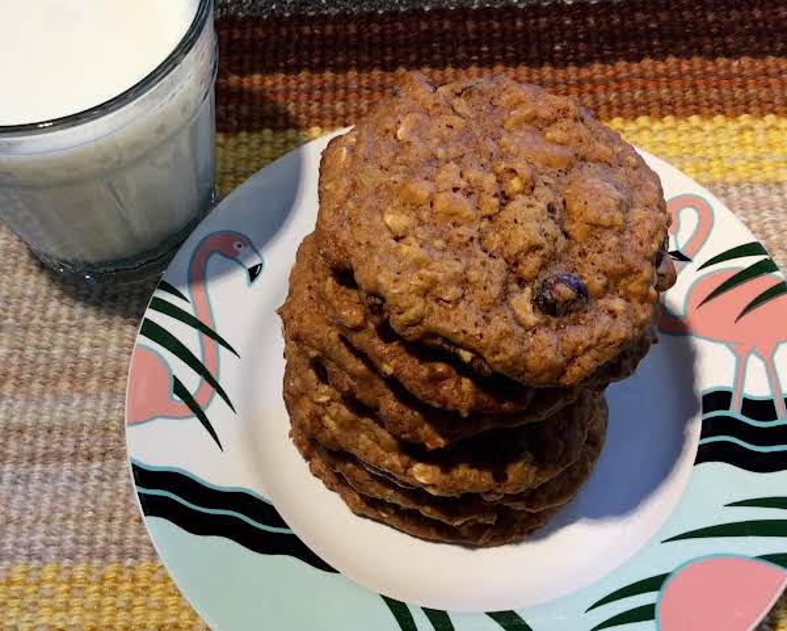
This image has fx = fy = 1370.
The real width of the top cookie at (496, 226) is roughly 9.2 cm.
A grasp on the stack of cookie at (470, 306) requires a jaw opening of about 9.3 cm.
